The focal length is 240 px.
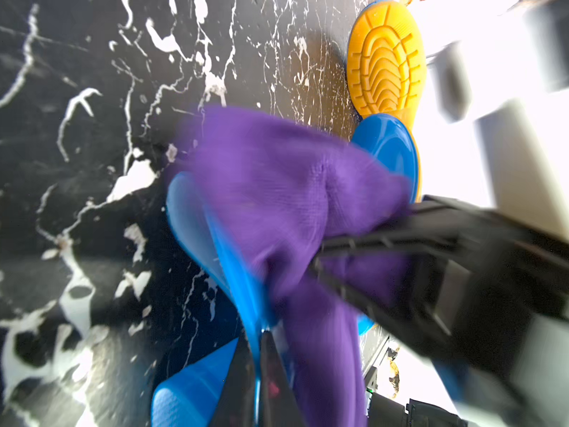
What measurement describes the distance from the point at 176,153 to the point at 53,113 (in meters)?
0.05

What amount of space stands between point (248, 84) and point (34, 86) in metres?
0.11

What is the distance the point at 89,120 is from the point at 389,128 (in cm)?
26.5

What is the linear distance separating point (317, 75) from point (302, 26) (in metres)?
0.04

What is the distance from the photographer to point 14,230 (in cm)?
6.4

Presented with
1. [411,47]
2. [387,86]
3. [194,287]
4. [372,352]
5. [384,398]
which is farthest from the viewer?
[372,352]

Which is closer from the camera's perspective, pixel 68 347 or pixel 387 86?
pixel 68 347

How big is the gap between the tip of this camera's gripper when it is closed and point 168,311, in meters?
0.05

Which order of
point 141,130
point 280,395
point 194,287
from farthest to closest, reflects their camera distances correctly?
point 194,287, point 141,130, point 280,395

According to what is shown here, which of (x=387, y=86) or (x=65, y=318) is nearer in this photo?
(x=65, y=318)

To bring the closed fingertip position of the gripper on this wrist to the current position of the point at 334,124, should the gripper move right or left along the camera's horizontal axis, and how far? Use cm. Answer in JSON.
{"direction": "right", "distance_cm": 7.0}

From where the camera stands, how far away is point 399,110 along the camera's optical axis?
0.34m

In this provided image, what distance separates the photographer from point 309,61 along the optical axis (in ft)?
0.76

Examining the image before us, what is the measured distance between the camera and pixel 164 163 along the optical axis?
0.11 meters

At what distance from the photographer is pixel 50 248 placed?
0.237 feet

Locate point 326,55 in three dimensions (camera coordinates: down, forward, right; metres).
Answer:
(-0.163, 0.267, 0.045)

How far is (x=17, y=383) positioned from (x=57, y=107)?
0.279 ft

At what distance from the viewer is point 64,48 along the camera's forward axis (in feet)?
0.24

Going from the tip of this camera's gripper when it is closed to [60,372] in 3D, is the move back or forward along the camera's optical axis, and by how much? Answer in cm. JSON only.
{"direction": "back", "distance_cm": 1.9}

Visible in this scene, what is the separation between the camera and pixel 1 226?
0.06 metres

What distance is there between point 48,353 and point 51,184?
0.05 m

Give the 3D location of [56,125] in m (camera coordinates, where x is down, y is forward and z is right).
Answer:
(-0.028, 0.072, -0.078)

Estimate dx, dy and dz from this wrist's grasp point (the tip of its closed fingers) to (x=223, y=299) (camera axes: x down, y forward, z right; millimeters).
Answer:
(1, 49, -27)

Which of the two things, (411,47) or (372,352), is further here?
(372,352)

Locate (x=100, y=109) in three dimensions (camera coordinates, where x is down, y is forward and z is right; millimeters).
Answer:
(-37, 83, -71)

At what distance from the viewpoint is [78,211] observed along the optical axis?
78 mm

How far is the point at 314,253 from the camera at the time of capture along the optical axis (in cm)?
13.1
